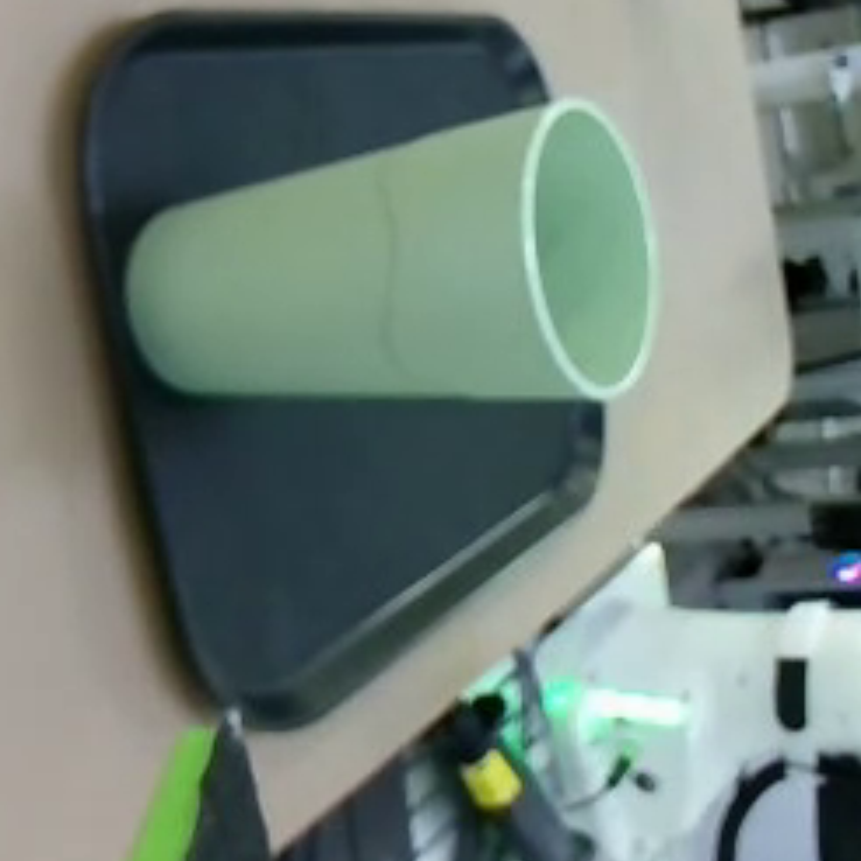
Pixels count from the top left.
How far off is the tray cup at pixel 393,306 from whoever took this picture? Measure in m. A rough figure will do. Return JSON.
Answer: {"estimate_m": 0.35}
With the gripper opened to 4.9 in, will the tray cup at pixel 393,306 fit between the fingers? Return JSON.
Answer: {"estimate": true}
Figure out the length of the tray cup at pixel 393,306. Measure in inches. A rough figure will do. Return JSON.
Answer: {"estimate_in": 7}
